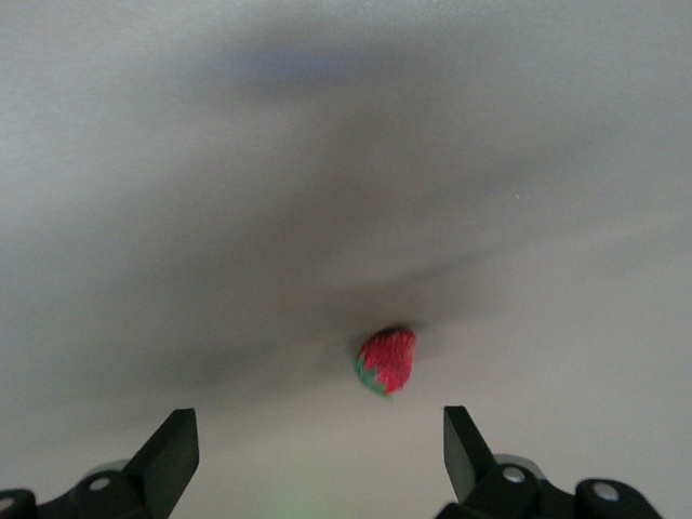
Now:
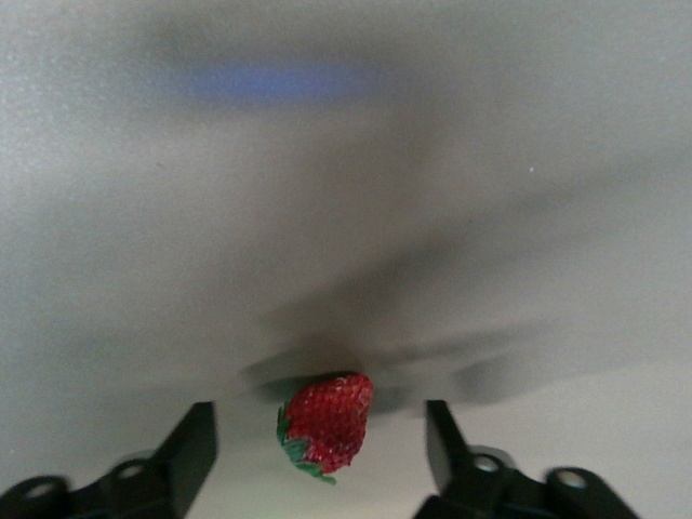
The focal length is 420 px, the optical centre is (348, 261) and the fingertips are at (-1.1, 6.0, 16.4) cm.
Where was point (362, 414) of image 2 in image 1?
[410, 354]
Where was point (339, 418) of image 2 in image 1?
[395, 357]
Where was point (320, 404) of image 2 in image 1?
[382, 348]
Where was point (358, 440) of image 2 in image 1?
[408, 371]
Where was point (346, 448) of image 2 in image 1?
[400, 376]
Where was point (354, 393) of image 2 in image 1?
[404, 340]
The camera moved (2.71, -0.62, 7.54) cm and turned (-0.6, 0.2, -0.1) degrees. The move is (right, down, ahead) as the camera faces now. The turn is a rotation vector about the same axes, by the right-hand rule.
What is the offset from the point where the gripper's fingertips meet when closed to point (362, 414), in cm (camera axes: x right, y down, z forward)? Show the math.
Same point in image 1: (410, 354)
Lens distortion: small
With the camera's turn undone = (410, 354) rotated by (0.6, -0.2, 0.1) degrees = (408, 349)
Disparity in y = 349 - 414 = -65 px
Pixels from centre = 349 - 261 = 88 px
Depth = (focal length · move down - pixels from centre · move ahead) / disparity = (420 · (-0.62) - 88 · 7.54) / (-65) = (-260.4 - 663.52) / (-65) = -923.92 / (-65) = 14.2 cm
Right of the camera = (x - centre x) · depth / focal length = (362 - 348) · 14.2 / 420 = 0.5 cm
Down from the camera = (y - centre y) · depth / focal length = (414 - 261) · 14.2 / 420 = 5.2 cm
From the fingertips = (right, down, depth) - fingertips = (0.5, 5.2, 14.2) - (-1.1, 6.0, 16.4) = (1.6, -0.8, -2.2) cm
Would closing now pinch that exact spot? yes
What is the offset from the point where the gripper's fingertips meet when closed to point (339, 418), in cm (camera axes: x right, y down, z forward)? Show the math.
Same point in image 1: (395, 357)
Lens distortion: small
With the camera's turn undone = (395, 357) rotated by (0.6, -0.2, 0.1) degrees = (393, 352)
Disparity in y = 352 - 418 = -66 px
Pixels from centre = 352 - 261 = 91 px
Depth = (focal length · move down - pixels from centre · move ahead) / disparity = (420 · (-0.62) - 91 · 7.54) / (-66) = (-260.4 - 686.14) / (-66) = -946.54 / (-66) = 14.3 cm
Right of the camera = (x - centre x) · depth / focal length = (339 - 348) · 14.3 / 420 = -0.3 cm
Down from the camera = (y - centre y) · depth / focal length = (418 - 261) · 14.3 / 420 = 5.3 cm
From the fingertips = (right, down, depth) - fingertips = (-0.3, 5.3, 14.3) - (-1.1, 6.0, 16.4) = (0.8, -0.7, -2.1) cm
Would closing now pinch that exact spot? yes
